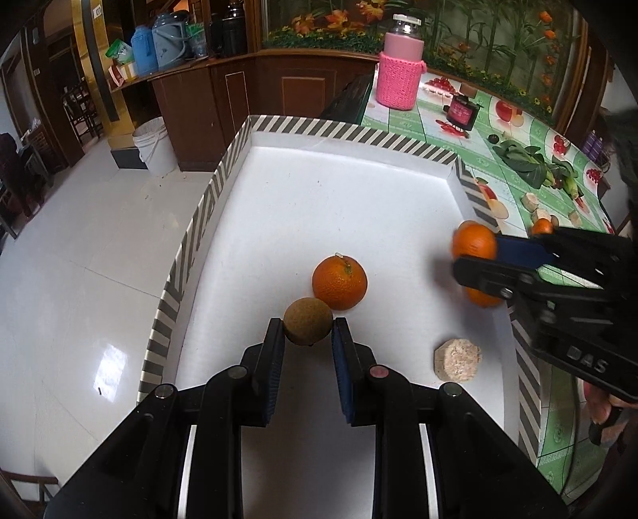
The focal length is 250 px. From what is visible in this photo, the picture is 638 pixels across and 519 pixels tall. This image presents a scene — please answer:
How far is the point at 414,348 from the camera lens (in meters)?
0.14

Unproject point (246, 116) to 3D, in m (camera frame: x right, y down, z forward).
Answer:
(-0.346, -0.825, 1.193)

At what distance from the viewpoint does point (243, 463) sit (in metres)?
0.09

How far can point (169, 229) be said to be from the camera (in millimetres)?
1170

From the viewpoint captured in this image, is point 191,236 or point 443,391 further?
point 191,236

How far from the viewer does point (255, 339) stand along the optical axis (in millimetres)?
132

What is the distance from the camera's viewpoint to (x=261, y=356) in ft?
0.29

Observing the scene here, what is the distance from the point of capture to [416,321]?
145mm

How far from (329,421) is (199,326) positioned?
91 mm

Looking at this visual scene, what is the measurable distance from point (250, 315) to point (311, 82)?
128.2 cm

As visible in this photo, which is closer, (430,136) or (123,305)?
(430,136)

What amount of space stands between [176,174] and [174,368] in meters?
1.70

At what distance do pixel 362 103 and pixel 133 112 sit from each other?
69.64 inches

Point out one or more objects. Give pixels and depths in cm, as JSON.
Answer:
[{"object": "white tray", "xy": [319, 187], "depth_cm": 20.3}, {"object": "small brown round fruit", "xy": [308, 321], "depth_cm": 11.0}, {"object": "pale chunk", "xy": [458, 360], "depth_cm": 11.5}, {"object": "dark small box", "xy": [461, 112], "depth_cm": 32.2}, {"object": "orange", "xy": [338, 282], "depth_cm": 12.8}, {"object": "pink knit-covered jar", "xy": [399, 67], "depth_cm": 28.9}]

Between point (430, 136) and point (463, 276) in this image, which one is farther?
point (430, 136)

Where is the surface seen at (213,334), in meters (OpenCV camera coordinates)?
(-0.054, 0.042, 0.130)

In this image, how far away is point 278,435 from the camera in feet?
0.34

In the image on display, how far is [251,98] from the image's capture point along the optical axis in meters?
1.12
